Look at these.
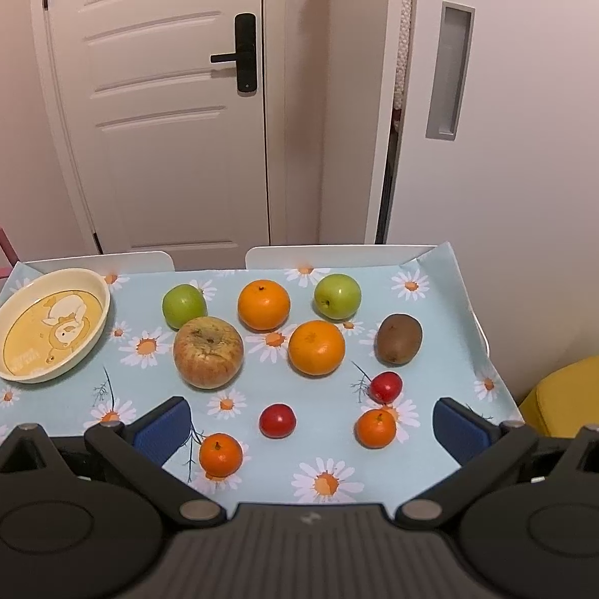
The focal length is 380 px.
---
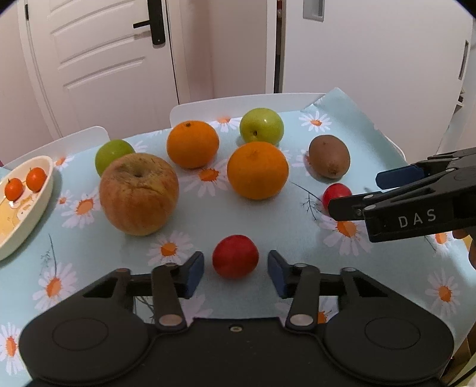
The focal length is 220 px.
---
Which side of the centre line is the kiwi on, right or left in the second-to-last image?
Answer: Right.
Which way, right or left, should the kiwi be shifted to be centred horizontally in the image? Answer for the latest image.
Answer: Left.
